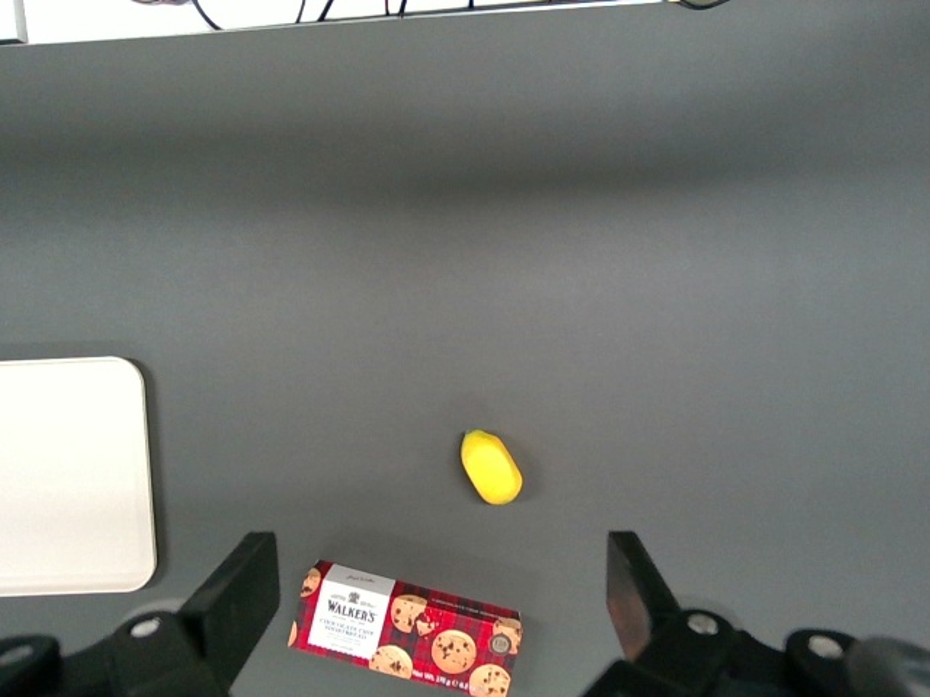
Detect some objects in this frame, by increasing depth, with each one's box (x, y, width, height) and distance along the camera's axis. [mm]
yellow toy lemon: [461, 430, 62, 75], 561 mm
red cookie box: [288, 561, 235, 136], 561 mm

